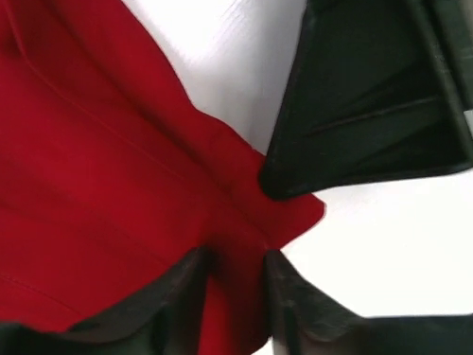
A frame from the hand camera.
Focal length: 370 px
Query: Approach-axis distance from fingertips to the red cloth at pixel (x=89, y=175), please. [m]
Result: About 0.036 meters
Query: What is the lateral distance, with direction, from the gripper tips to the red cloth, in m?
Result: 0.066 meters left
